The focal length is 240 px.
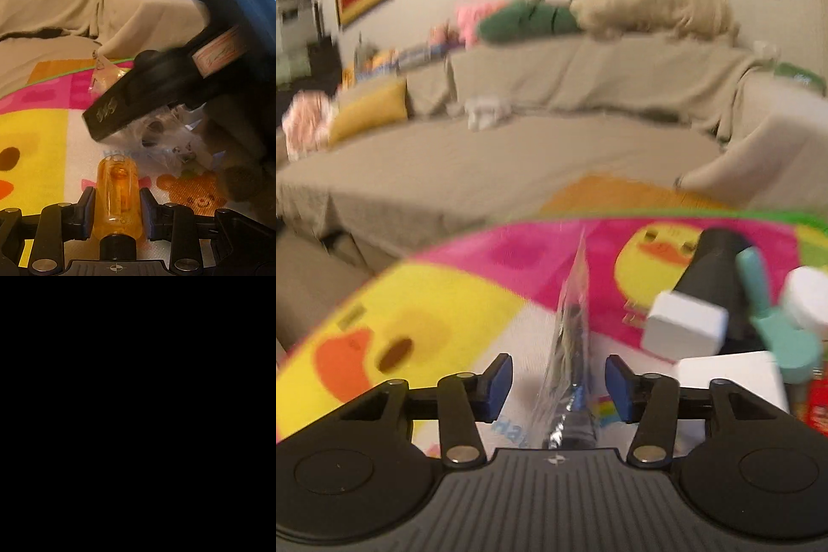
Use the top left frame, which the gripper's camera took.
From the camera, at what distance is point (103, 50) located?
45.5 centimetres

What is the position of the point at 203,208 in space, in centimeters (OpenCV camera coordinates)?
(4.6, 4.9, 16.0)

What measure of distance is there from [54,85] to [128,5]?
11.95 inches

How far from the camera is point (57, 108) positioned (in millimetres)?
266

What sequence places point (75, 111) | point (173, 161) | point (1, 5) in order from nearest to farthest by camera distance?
1. point (173, 161)
2. point (75, 111)
3. point (1, 5)

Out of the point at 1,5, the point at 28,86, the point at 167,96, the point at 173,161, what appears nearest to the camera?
the point at 167,96

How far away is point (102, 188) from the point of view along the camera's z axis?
0.129m

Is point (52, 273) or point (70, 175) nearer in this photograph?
point (52, 273)

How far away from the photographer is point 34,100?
27.8 centimetres

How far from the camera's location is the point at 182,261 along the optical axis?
0.211 feet

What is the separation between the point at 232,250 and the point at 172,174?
0.114m

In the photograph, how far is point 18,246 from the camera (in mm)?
76

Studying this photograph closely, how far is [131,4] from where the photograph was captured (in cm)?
47.4

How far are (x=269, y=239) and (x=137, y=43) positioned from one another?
1.479 ft

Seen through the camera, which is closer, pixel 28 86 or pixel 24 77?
pixel 28 86

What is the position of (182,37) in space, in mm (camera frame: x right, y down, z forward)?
(96, -210, 472)

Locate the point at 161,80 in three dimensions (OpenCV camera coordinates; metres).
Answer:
(0.010, -0.025, 0.103)

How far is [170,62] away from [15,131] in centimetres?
18.4

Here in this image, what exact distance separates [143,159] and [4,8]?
98.4 cm

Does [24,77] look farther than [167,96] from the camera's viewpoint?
Yes

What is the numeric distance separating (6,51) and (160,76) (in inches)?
30.48

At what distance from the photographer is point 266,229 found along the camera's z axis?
0.076m

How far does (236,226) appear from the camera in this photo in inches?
3.18
